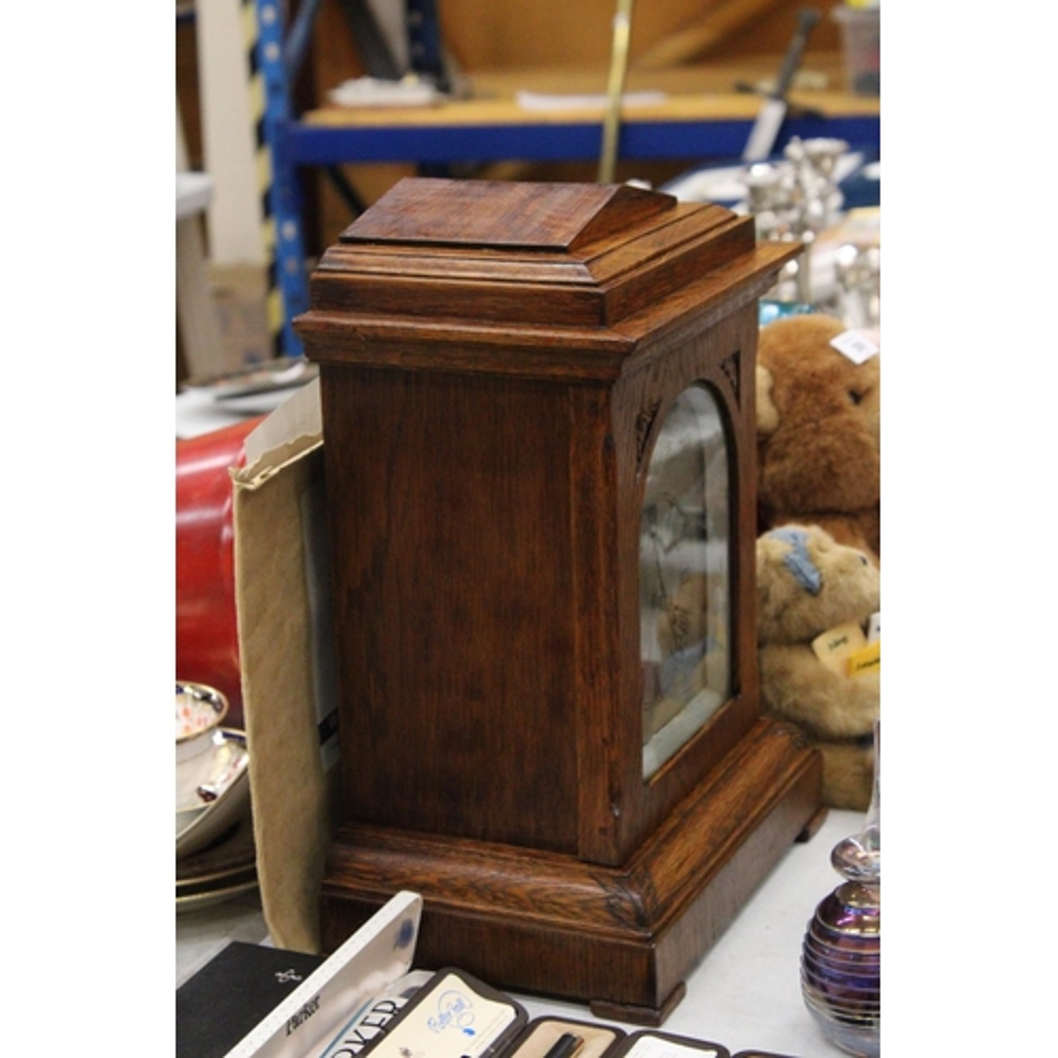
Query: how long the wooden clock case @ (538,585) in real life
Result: 0.40 metres, roughly.
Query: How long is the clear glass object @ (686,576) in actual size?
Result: Estimated 0.19 metres.
